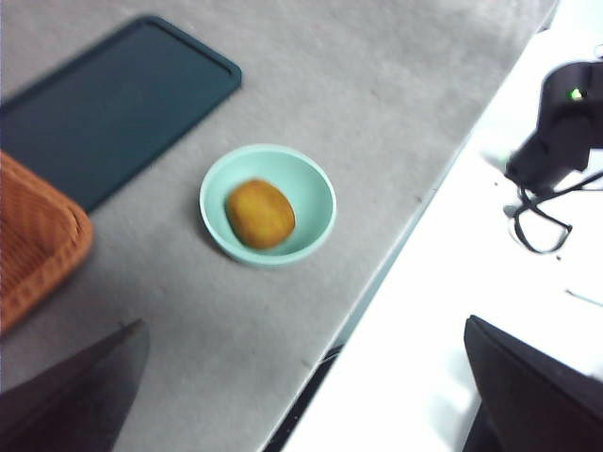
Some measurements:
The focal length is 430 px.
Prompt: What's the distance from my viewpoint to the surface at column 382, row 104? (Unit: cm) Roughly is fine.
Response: 54 centimeters

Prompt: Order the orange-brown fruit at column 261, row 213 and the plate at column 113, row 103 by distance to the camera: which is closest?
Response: The orange-brown fruit

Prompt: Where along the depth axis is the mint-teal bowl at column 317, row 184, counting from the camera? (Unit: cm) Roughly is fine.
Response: 42 centimeters

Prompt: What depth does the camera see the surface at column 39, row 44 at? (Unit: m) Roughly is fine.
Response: 0.50 meters

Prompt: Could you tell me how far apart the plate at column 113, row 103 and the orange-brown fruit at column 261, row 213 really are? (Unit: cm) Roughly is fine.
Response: 22 centimeters

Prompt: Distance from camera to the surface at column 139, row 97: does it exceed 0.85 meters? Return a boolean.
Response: False

